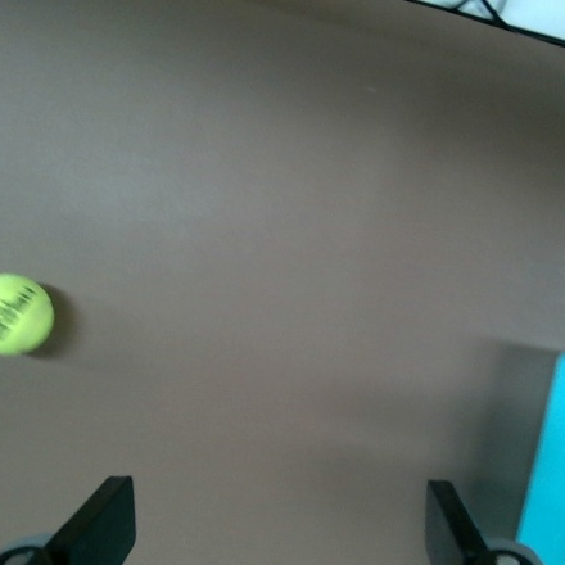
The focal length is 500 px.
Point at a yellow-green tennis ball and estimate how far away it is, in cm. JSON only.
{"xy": [4, 311], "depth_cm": 39.0}
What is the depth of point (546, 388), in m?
0.453
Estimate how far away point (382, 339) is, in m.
0.448
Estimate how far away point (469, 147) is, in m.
0.441
